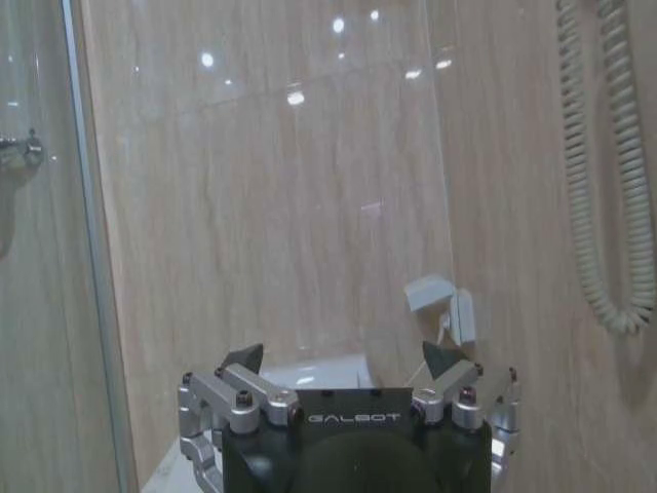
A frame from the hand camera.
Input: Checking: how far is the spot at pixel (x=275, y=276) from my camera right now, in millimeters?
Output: 1020 millimeters, roughly.
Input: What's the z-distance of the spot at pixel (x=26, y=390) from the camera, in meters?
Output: About 1.069 meters.
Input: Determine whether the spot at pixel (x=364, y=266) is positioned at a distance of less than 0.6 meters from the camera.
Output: no
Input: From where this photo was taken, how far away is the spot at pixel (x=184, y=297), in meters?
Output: About 1.046 meters.
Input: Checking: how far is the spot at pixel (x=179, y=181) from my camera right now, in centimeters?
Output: The depth is 102.2 centimeters.
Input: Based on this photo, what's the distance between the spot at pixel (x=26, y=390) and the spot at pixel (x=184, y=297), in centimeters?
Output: Roughly 57.5 centimeters in a straight line.
